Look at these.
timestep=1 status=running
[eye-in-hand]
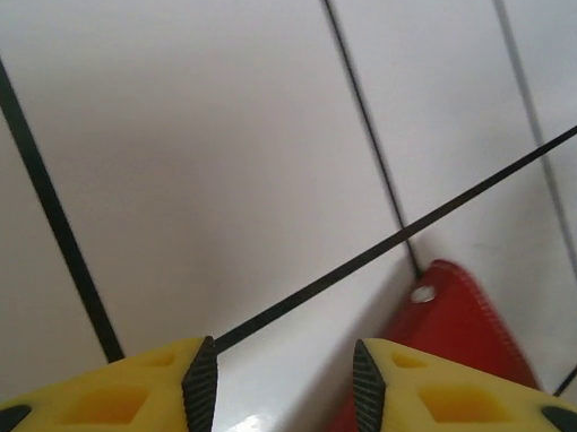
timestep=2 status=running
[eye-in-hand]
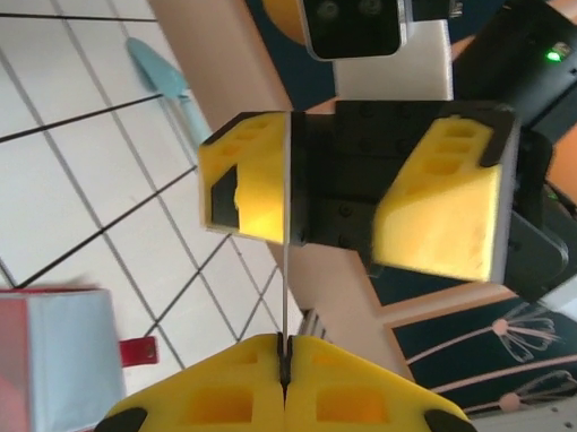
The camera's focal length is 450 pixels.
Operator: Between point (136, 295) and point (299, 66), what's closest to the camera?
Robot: Point (136, 295)
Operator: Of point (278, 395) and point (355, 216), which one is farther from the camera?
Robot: Point (355, 216)
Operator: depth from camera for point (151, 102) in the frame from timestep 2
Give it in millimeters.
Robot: Roughly 528 mm
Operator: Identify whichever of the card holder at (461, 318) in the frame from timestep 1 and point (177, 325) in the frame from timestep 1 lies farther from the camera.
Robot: The card holder at (461, 318) in the frame from timestep 1
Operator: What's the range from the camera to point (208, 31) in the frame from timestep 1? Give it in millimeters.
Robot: Roughly 121 mm
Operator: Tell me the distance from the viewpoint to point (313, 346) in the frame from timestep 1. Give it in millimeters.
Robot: Roughly 134 mm
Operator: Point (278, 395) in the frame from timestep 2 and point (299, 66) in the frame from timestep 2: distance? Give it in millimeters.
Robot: Roughly 636 mm
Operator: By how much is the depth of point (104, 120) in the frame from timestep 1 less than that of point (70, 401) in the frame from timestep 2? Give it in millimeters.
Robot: 198 mm
